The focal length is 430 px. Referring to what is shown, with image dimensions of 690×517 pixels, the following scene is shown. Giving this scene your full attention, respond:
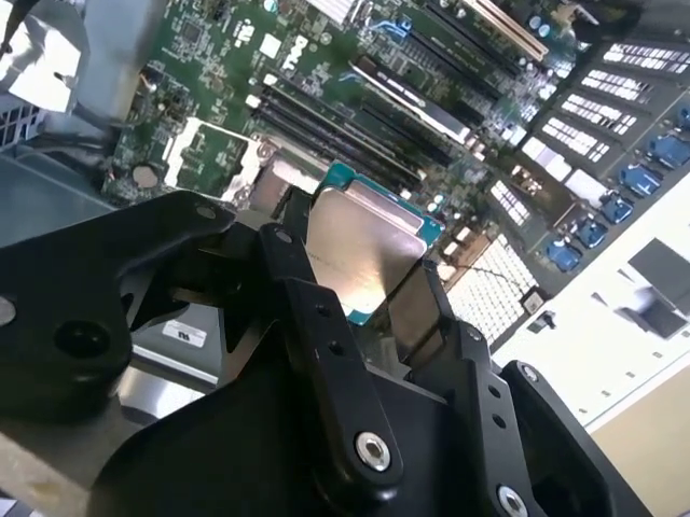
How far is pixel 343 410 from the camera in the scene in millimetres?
66

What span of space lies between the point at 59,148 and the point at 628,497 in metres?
0.44

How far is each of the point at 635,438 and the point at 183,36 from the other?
2462mm

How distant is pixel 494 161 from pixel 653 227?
15.5 centimetres

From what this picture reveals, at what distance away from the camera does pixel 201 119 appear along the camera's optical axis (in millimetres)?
345

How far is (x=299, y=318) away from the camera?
0.266ft

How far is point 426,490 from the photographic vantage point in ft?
0.22

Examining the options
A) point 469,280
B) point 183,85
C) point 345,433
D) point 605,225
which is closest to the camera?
point 345,433

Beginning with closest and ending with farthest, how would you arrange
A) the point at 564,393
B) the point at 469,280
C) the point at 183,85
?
the point at 183,85
the point at 469,280
the point at 564,393

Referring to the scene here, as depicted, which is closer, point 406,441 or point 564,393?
point 406,441

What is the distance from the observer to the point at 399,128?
0.34 metres

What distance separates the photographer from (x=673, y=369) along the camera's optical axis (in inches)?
21.06

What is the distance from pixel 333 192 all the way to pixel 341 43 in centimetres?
22.9

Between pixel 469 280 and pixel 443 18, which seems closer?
pixel 443 18

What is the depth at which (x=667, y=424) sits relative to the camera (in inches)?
75.91

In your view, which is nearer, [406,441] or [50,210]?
[406,441]

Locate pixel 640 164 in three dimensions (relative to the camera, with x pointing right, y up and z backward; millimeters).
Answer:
(173, 55, -246)

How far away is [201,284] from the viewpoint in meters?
0.10

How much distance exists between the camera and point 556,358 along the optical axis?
0.52 metres

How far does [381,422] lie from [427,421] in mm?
18

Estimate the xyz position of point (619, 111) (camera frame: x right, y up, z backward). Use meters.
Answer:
(0.177, 0.094, -0.272)

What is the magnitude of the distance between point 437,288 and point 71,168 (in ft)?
1.24

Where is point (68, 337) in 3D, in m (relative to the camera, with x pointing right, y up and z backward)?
(-0.040, -0.012, -0.062)
